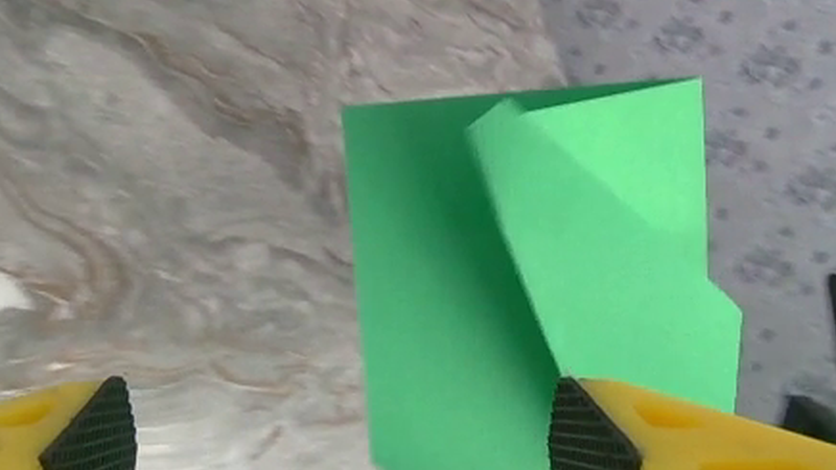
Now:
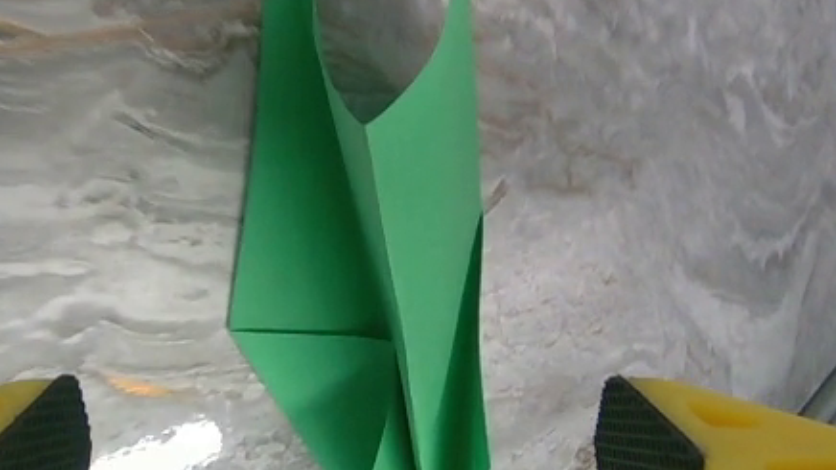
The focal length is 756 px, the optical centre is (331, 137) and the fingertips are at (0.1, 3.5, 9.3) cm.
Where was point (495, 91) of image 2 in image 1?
[263, 361]
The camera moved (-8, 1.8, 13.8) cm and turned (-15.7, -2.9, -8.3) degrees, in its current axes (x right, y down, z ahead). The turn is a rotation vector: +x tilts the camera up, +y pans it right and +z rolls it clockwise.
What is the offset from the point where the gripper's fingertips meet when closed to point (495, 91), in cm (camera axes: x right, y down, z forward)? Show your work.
Match in image 1: (263, 361)
Lens distortion: small
Without the rotation = (263, 361) rotated by (15.7, 2.9, 8.3) degrees = (288, 139)
Parallax in x = 288 − 495 = -207 px
Pixels from centre = 288 − 331 = -43 px
Depth = (focal length × move right − pixels from centre × move ahead) ÷ parallax = (756 × (-8) − (-43) × 13.8) ÷ (-207) = (-6048 − (-593.4)) ÷ (-207) = -5454.6 ÷ (-207) = 26.4 cm
Right of the camera = (x − centre x) × depth ÷ focal length = (495 − 331) × 26.4 ÷ 756 = 5.7 cm
Down from the camera = (y − centre y) × depth ÷ focal length = (91 − 137) × 26.4 ÷ 756 = -1.6 cm
Offset = (right, down, depth) − fingertips = (5.7, -1.6, 26.4) − (0.1, 3.5, 9.3) = (5.6, -5.1, 17.1) cm
Would the fingertips close on that exact spot? no
